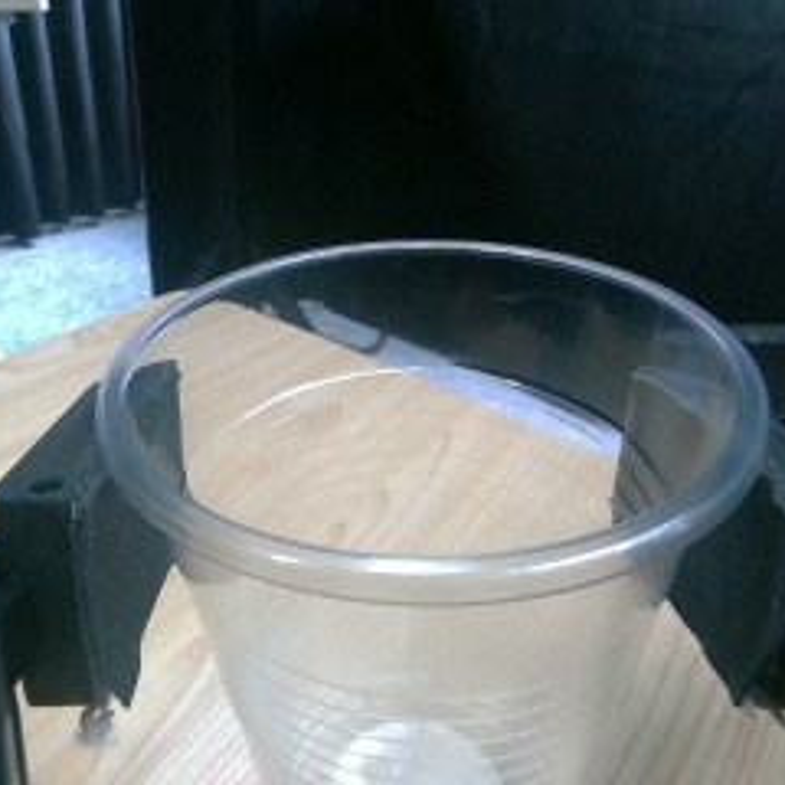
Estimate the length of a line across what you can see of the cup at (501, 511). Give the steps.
Real size ≈ 5.5 cm
Edge pixels: (142, 511), (727, 511)
Size in the image = 727 - 142 = 585 px
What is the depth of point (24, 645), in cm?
7.2
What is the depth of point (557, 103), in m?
1.09
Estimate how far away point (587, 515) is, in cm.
12.0
